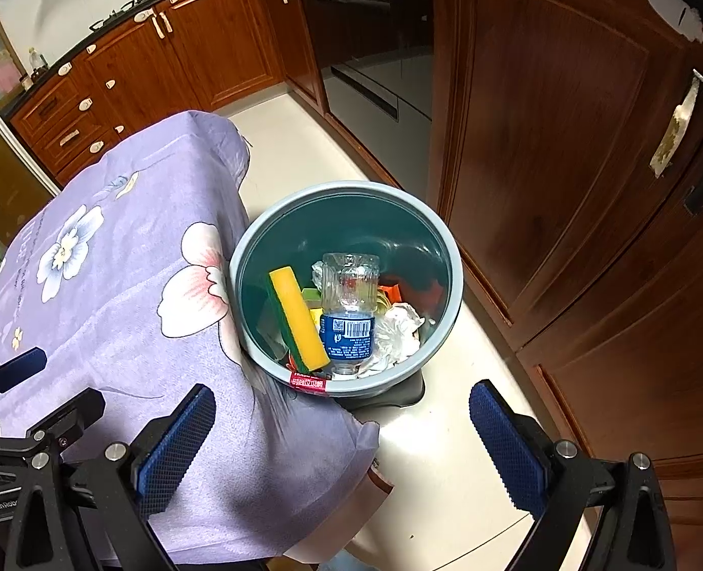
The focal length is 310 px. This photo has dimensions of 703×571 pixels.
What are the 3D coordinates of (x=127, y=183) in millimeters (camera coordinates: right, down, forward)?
(-313, -148, 338)

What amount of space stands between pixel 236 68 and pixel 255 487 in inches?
59.99

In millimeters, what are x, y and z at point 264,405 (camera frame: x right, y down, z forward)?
(-66, 91, 219)

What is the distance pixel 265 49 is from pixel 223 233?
129.7 cm

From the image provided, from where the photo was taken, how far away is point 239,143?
0.54 m

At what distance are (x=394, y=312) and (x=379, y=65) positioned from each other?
49.7 centimetres

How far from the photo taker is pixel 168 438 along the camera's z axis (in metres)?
0.07

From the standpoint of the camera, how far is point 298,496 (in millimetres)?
175

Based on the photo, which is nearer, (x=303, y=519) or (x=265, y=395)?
(x=303, y=519)

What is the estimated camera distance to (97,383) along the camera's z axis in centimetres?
20.3

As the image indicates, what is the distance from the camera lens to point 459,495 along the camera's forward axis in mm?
519

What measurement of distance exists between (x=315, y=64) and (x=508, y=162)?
2.568 ft

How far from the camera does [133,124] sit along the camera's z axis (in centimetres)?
102.5

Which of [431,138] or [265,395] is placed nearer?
[265,395]

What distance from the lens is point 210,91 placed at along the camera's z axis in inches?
44.24

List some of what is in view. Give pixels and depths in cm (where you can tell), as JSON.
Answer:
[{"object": "floor", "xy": [448, 428], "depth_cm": 59.3}, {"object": "yellow-green sponge", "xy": [297, 322], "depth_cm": 30.4}, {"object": "clear plastic bottle", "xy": [349, 306]}]

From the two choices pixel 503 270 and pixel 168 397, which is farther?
pixel 503 270

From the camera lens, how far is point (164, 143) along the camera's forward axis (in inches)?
14.74
